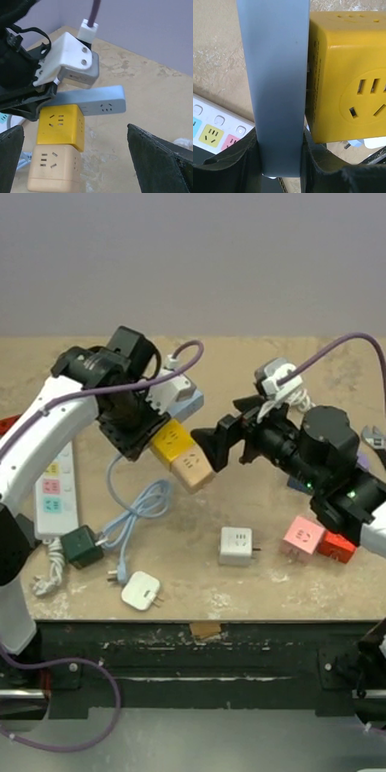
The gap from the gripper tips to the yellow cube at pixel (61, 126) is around 0.10 meters.
